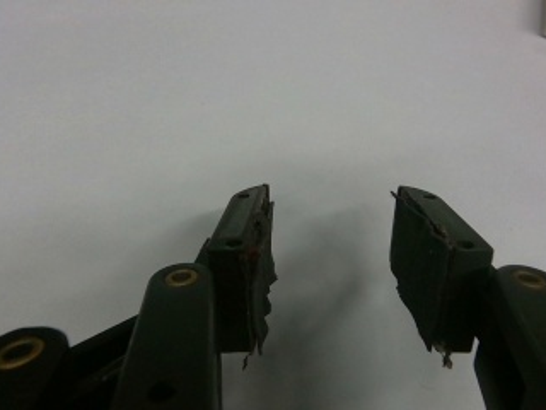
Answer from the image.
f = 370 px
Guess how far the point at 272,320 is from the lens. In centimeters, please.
11.4 centimeters
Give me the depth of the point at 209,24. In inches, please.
6.8 inches
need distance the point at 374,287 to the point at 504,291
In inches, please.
2.3 inches
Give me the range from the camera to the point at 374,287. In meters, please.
0.118 meters
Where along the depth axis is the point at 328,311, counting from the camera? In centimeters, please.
11.5 centimeters
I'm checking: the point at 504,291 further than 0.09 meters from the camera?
nope
